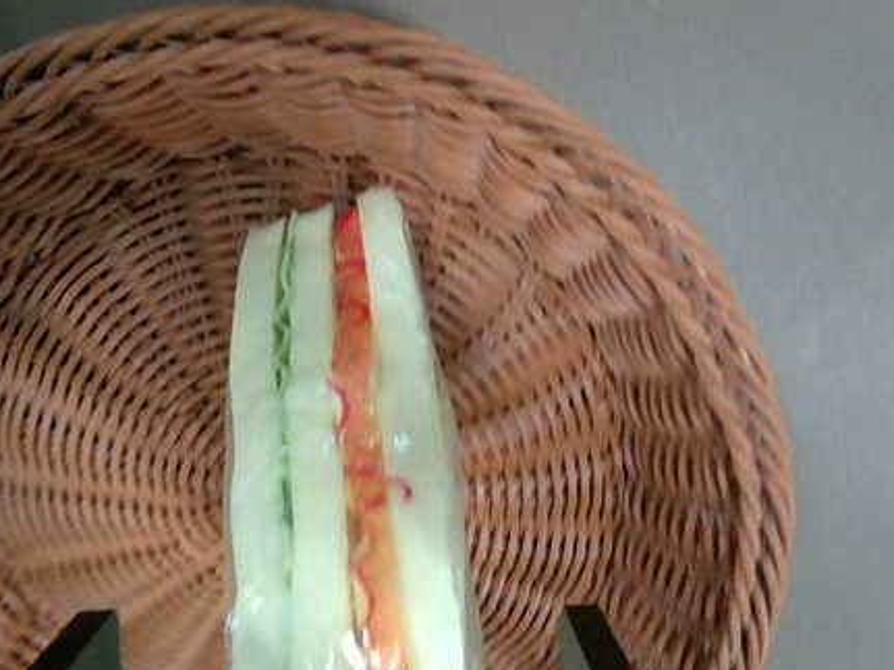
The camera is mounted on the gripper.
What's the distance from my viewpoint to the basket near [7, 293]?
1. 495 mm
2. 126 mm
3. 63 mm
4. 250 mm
4
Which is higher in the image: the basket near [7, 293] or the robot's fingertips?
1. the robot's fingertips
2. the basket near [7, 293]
2
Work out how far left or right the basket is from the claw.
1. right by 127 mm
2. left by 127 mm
2
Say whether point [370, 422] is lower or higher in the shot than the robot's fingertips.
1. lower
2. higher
2
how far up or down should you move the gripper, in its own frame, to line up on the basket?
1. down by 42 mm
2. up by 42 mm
2
